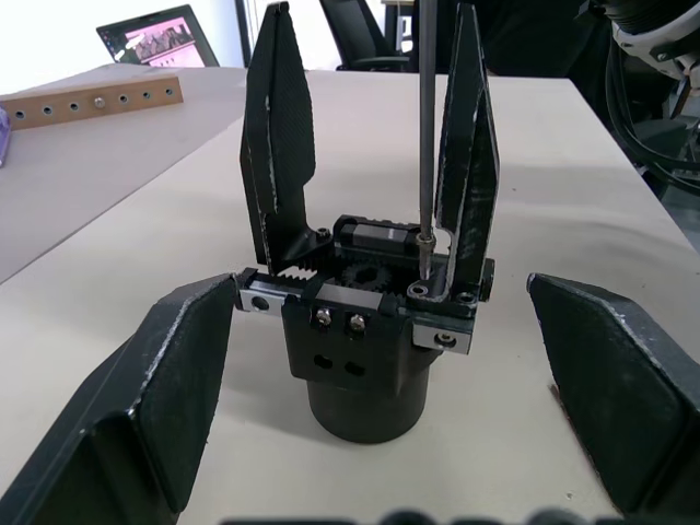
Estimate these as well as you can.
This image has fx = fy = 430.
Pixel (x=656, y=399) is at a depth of 62 mm.
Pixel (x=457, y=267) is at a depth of 118 mm.
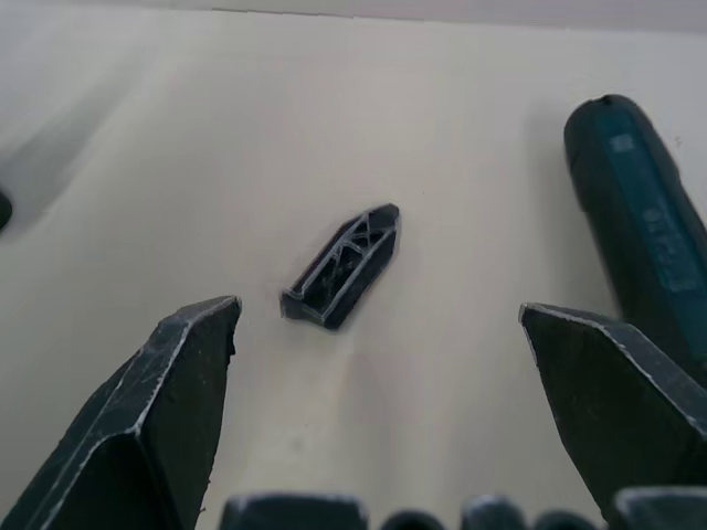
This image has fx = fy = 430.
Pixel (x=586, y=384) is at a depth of 77 mm.
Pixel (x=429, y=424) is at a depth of 160 mm.
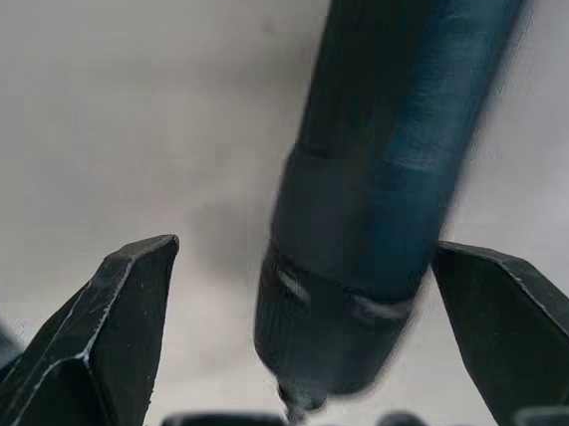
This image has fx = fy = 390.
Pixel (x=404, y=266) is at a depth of 78 mm.
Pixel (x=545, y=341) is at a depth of 64 mm.
